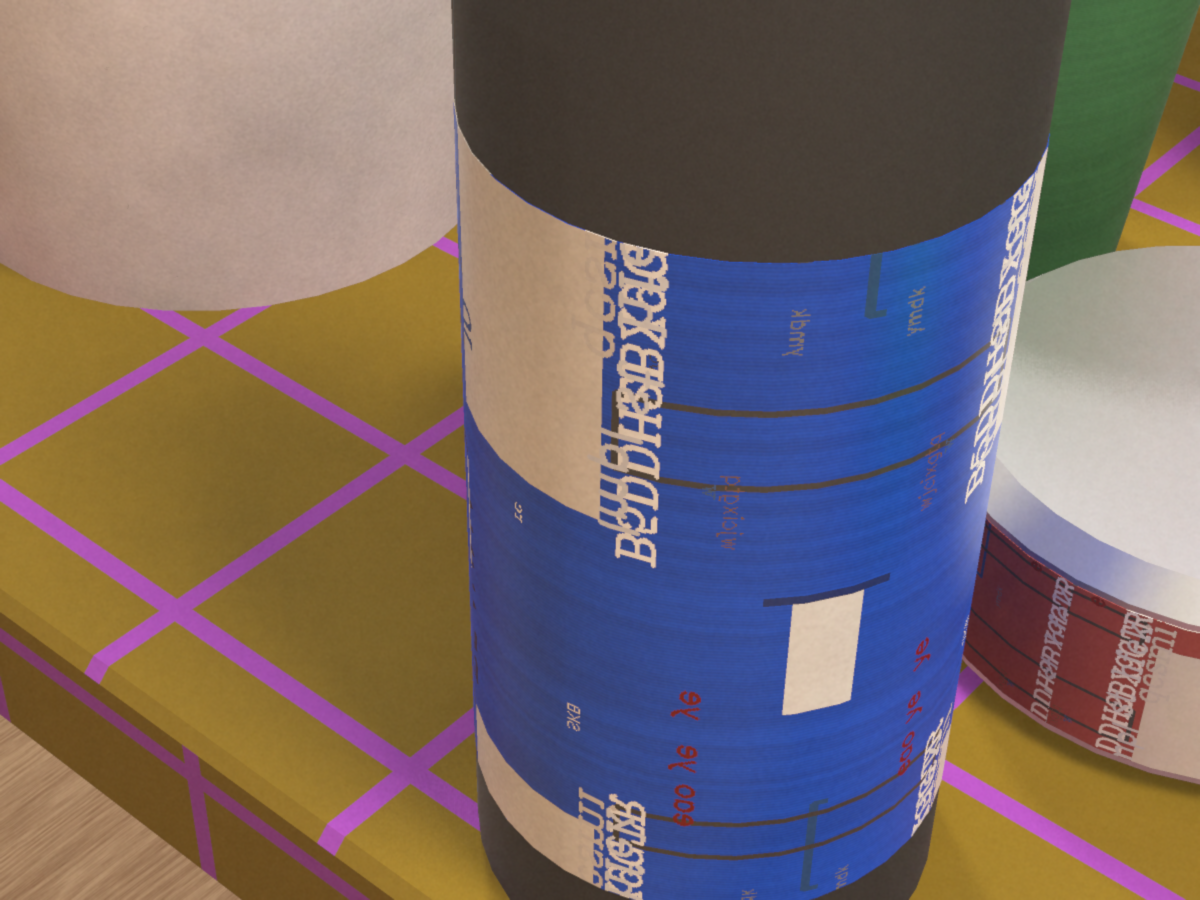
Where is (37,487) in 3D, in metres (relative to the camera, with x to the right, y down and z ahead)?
(-0.086, 0.006, 0.331)

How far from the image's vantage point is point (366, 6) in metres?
0.332

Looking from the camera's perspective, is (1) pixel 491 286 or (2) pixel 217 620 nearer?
(1) pixel 491 286

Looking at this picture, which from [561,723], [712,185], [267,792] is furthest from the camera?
[267,792]

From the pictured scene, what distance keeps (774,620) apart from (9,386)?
0.174m

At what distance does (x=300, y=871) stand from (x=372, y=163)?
0.124 metres

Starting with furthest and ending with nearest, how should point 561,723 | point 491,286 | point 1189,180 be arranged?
point 1189,180
point 561,723
point 491,286

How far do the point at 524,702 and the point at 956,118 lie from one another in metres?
0.089

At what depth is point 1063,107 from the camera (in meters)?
0.331

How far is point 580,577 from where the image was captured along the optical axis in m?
0.224

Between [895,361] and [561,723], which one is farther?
[561,723]

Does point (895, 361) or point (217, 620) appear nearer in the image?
point (895, 361)

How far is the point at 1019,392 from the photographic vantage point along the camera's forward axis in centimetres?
29.5

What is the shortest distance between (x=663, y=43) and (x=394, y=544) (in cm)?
15.2

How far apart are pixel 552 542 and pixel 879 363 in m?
0.042

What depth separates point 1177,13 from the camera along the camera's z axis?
0.330 meters

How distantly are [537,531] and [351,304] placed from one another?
15.2cm

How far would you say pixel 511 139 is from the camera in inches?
7.80

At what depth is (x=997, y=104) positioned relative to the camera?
0.628 ft

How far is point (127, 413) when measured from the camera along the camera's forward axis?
13.58 inches

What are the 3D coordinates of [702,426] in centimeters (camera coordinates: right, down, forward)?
(1.0, -0.2, 20.5)

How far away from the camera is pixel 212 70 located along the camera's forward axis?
329 millimetres

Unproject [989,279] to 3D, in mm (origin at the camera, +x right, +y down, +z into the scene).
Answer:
(37, -16, 206)
